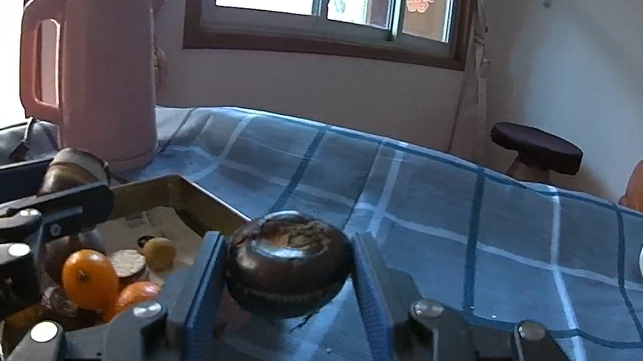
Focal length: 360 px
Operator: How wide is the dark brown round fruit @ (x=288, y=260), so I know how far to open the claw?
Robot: roughly 4 cm
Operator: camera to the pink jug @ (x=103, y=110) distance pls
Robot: roughly 39 cm
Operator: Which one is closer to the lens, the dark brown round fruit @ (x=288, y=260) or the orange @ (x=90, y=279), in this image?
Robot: the dark brown round fruit
